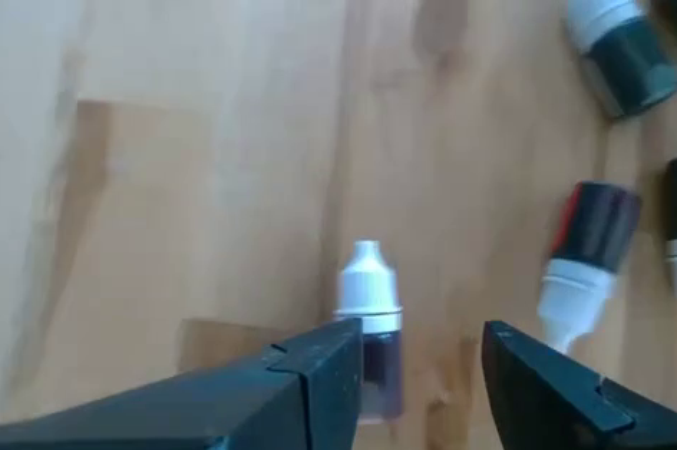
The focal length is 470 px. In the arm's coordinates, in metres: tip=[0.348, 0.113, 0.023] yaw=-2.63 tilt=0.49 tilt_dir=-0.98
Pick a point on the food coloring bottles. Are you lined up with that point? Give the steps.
Food coloring bottles: at (598, 237)
Where the gripper would land: (422, 333)
Error right in the picture ~ 0.047 m
Error up in the picture ~ 0.026 m
Picture right, in the arm's axes = (cos(yaw), sin(yaw)) = (cos(-2.63), sin(-2.63)) = (-0.872, -0.490)
Picture up, in the arm's axes = (-sin(yaw), cos(yaw)) = (0.490, -0.872)
Move = error right * picture right + error up * picture up = 0.047 * (-0.872, -0.490) + 0.026 * (0.490, -0.872) = (-0.028, -0.046) m
Goal = tip + move = (0.348, 0.113) + (-0.028, -0.046) = (0.320, 0.067) m
Length of the move = sqrt((-0.028)**2 + (-0.046)**2) = 0.054 m
Lined up (within 0.02 m)? 0.054 >= 0.02, so no
